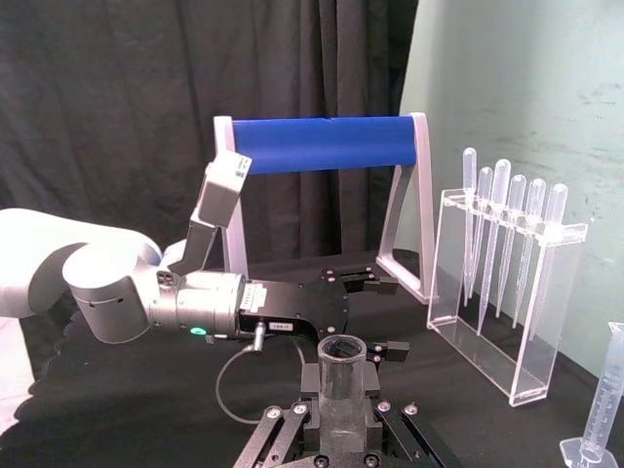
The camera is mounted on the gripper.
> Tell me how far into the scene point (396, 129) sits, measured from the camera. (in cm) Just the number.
55.1
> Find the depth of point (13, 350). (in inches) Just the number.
45.6
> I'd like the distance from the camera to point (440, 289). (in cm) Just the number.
52.1
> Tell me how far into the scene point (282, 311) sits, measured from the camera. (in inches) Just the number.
13.5
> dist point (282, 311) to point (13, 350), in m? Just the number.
1.237
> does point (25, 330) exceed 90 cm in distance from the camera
yes
